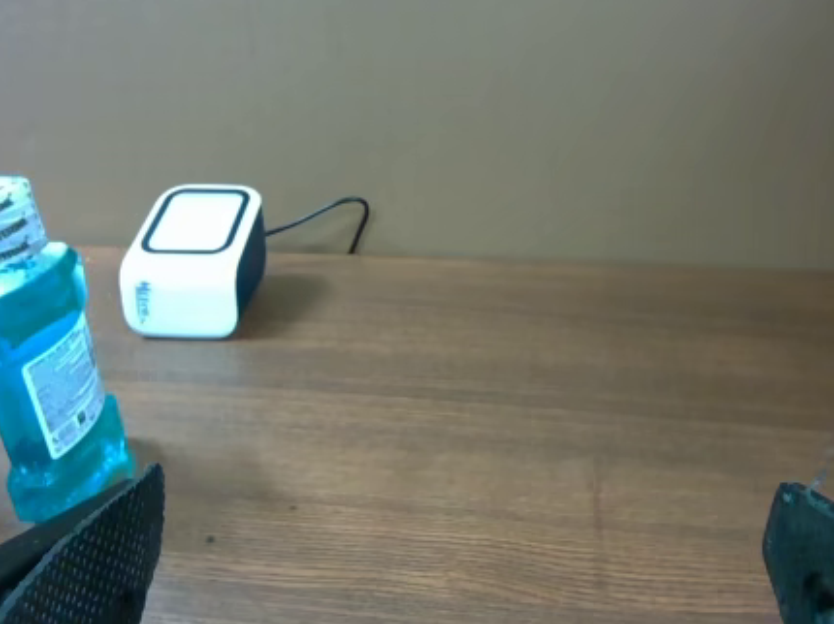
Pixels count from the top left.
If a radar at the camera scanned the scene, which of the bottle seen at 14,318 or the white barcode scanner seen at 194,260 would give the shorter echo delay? The bottle
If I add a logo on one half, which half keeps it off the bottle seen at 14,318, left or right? Right
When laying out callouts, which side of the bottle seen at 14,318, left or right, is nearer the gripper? Right
